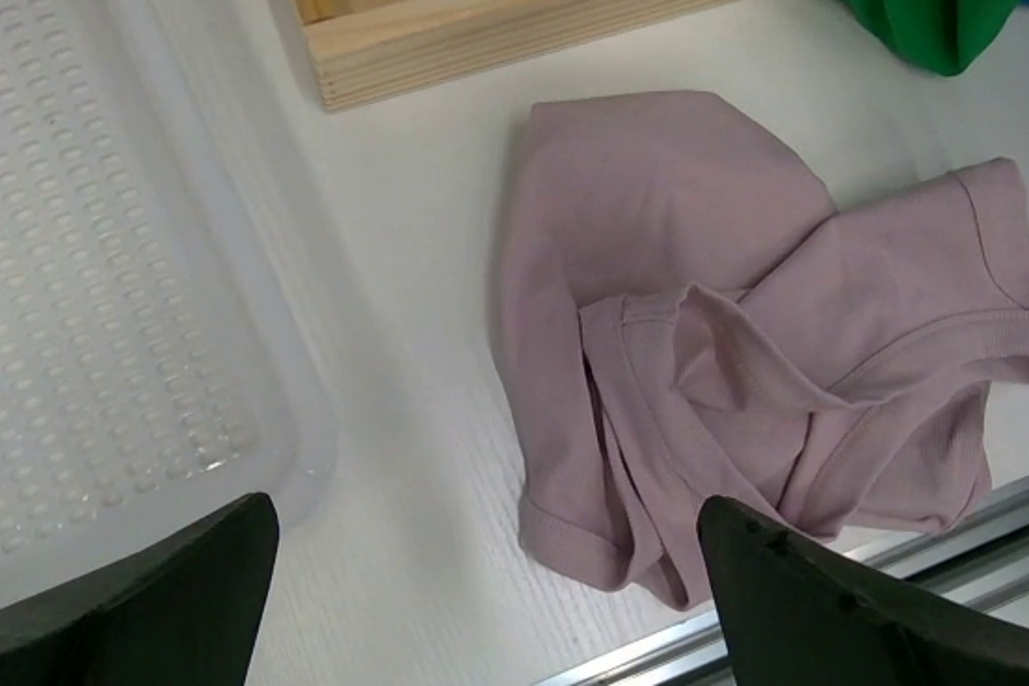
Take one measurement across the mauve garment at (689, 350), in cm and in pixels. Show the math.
Actual span ≈ 25.3 cm
Edges: (503, 309), (983, 415)
Span in the image = sqrt((983 - 503)^2 + (415 - 309)^2) = 492 px
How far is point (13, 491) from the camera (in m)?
0.331
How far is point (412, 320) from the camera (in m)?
0.361
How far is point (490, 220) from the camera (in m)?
0.369
